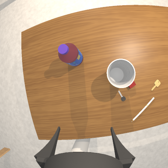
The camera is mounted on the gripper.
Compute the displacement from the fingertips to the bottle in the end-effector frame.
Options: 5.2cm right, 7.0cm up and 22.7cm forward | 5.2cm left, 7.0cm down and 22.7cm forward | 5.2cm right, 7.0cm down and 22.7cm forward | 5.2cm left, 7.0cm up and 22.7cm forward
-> 5.2cm left, 7.0cm up and 22.7cm forward
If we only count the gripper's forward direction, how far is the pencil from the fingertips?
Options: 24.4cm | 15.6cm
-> 24.4cm
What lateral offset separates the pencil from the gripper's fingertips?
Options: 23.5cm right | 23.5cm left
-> 23.5cm right
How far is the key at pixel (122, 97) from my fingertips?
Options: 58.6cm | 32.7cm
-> 32.7cm
